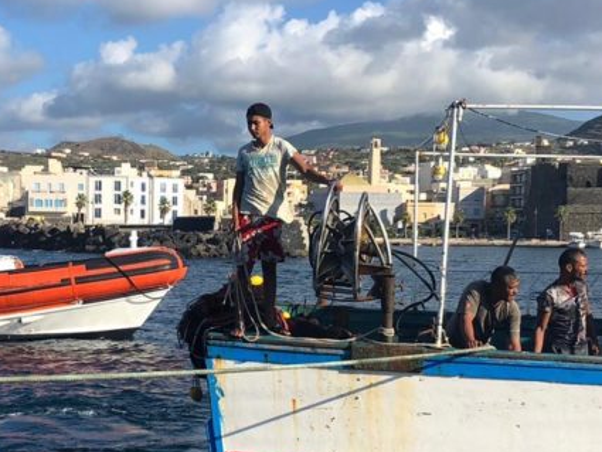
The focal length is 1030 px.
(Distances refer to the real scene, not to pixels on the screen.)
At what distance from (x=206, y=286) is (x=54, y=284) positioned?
95.7ft

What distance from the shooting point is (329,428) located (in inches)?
279

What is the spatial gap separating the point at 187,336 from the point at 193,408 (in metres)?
6.22

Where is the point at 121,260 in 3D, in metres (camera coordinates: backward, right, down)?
(-20.70, -3.66, 0.69)

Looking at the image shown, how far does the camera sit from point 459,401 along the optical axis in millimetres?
6836

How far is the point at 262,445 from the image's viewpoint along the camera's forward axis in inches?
287

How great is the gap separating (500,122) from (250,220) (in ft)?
6.34

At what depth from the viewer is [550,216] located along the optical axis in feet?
220

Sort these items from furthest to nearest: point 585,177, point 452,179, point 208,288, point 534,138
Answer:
point 208,288 → point 585,177 → point 534,138 → point 452,179

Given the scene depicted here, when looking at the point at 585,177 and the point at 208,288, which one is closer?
the point at 585,177

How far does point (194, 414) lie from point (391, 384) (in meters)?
7.56

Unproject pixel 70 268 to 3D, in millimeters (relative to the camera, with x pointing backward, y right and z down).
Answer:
(-20288, -4636, 845)

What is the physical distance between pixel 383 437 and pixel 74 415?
7.87 metres

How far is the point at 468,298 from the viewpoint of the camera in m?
7.60

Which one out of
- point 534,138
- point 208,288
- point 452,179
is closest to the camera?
point 452,179

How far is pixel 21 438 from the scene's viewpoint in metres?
12.3

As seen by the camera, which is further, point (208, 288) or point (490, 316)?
point (208, 288)

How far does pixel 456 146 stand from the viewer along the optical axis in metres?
7.25

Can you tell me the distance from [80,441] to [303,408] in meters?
5.92

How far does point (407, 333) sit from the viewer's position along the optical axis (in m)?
9.90

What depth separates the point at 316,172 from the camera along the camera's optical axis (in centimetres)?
781

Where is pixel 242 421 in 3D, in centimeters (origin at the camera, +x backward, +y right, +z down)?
(-731, -42, 141)
